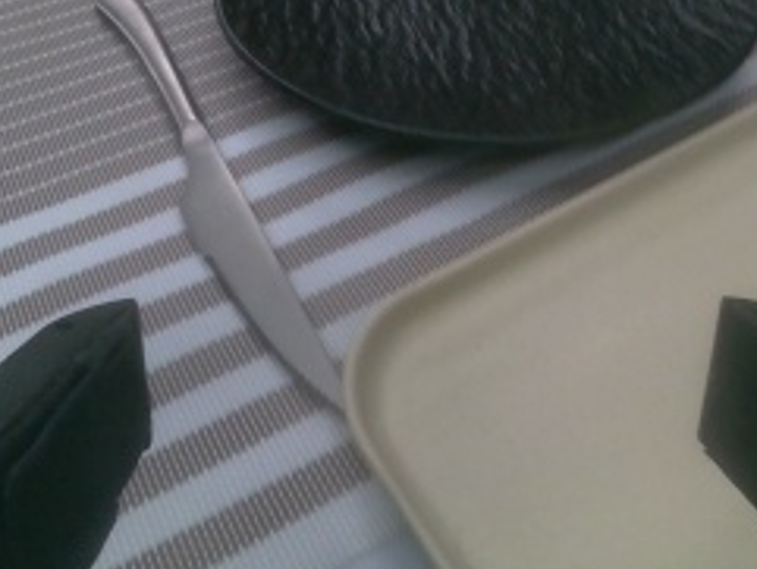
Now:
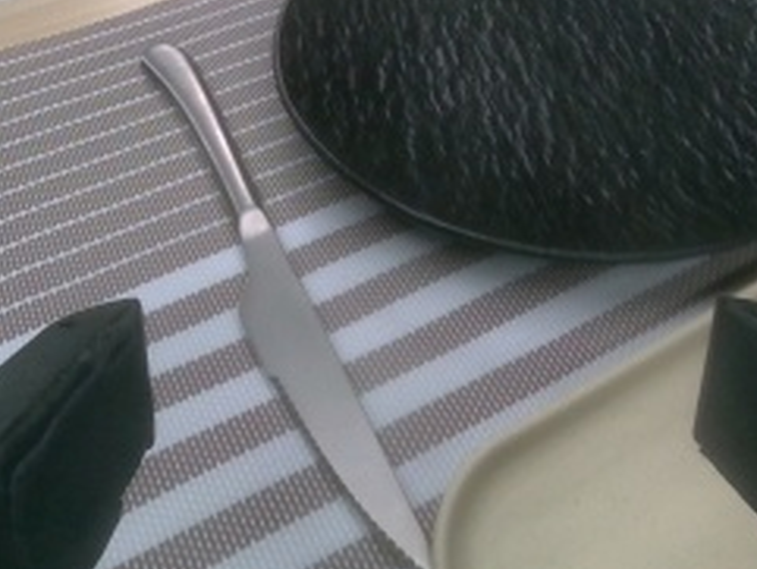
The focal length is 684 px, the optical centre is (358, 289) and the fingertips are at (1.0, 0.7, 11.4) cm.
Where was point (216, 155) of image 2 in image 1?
[163, 82]
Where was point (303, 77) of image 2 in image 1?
[241, 7]
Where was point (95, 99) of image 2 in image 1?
[51, 40]
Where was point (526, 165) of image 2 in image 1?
[444, 78]
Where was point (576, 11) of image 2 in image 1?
out of view
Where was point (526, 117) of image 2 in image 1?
[447, 41]
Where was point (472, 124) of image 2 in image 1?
[398, 47]
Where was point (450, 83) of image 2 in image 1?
[379, 15]
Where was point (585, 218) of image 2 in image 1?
[494, 116]
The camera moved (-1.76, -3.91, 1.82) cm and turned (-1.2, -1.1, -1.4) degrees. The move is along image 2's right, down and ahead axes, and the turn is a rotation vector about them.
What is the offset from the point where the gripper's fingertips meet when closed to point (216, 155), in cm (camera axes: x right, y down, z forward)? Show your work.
In image 1: (163, 82)
Lens distortion: small
Without the rotation = (163, 82) rotated by (1.2, 1.1, 1.4) degrees = (181, 63)
Disparity in y = 63 - 155 = -92 px
Pixels from centre = 63 - 289 = -226 px
Depth = (focal length * move down - pixels from centre * move ahead) / disparity = (684 * (-3.91) - (-226) * 1.82) / (-92) = (-2674.44 - (-411.32)) / (-92) = -2263.12 / (-92) = 24.6 cm
Right of the camera = (x - centre x) * depth / focal length = (216 - 358) * 24.6 / 684 = -5.1 cm
Down from the camera = (y - centre y) * depth / focal length = (155 - 289) * 24.6 / 684 = -4.8 cm
Offset = (right, down, depth) - fingertips = (-5.1, -4.8, 24.6) - (1.0, 0.7, 11.4) = (-6.1, -5.5, 13.2) cm
Between the fingers? no
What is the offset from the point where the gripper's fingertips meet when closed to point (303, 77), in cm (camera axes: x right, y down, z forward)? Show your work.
In image 1: (241, 7)
Lens distortion: small
Without the rotation = (241, 7) rotated by (1.2, 1.1, 1.4) degrees = (261, -12)
Disparity in y = -12 - 77 = -89 px
Pixels from centre = -12 - 289 = -301 px
Depth = (focal length * move down - pixels from centre * move ahead) / disparity = (684 * (-3.91) - (-301) * 1.82) / (-89) = (-2674.44 - (-547.82)) / (-89) = -2126.62 / (-89) = 23.9 cm
Right of the camera = (x - centre x) * depth / focal length = (303 - 358) * 23.9 / 684 = -1.9 cm
Down from the camera = (y - centre y) * depth / focal length = (77 - 289) * 23.9 / 684 = -7.4 cm
Offset = (right, down, depth) - fingertips = (-1.9, -7.4, 23.9) - (1.0, 0.7, 11.4) = (-2.9, -8.1, 12.5) cm
Between the fingers? no
